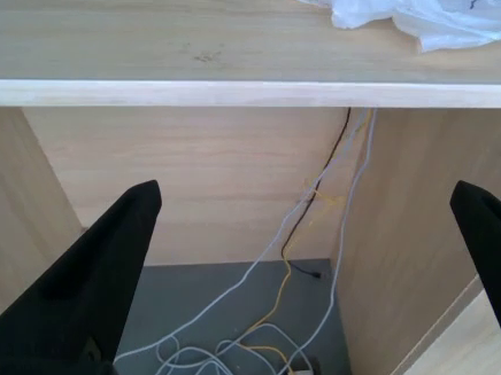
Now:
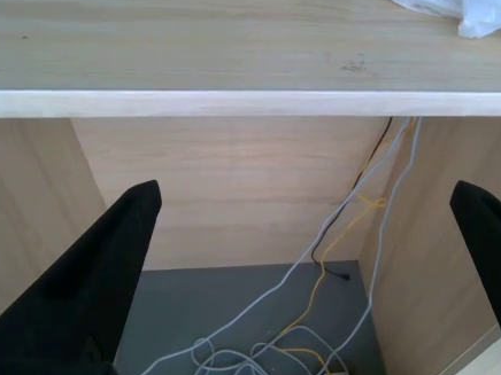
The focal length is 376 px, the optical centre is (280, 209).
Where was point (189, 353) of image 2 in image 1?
[152, 350]
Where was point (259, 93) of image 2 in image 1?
[99, 83]
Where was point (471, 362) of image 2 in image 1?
[417, 360]
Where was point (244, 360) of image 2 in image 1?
[208, 357]
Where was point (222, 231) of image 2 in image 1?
[188, 227]
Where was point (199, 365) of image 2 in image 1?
[163, 362]
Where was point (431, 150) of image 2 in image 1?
[384, 147]
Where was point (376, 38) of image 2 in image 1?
[246, 29]
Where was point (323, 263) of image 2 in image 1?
[288, 261]
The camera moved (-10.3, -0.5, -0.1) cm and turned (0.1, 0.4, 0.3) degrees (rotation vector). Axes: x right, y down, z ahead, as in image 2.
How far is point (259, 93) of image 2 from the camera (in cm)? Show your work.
Same point in image 1: (99, 83)
Lens distortion: small
Without the rotation = (99, 83) rotated by (-0.1, -0.4, -0.3) degrees = (95, 84)
Disparity in x = 95 - 259 = -164 px
Pixels from centre = 95 - 280 = -185 px
Depth = (focal length * move right - pixels from centre * move ahead) / disparity = (376 * (-10.3) - (-185) * (-0.1)) / (-164) = (-3872.8 - 18.5) / (-164) = -3891.3 / (-164) = 23.7 cm
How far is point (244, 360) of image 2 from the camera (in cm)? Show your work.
Same point in image 1: (208, 357)
Lens distortion: small
Without the rotation = (208, 357) rotated by (-0.1, -0.4, -0.3) degrees = (206, 358)
Disparity in x = 206 - 244 = -38 px
Pixels from centre = 206 - 280 = -74 px
Depth = (focal length * move right - pixels from centre * move ahead) / disparity = (376 * (-10.3) - (-74) * (-0.1)) / (-38) = (-3872.8 - 7.4) / (-38) = -3880.2 / (-38) = 102.1 cm
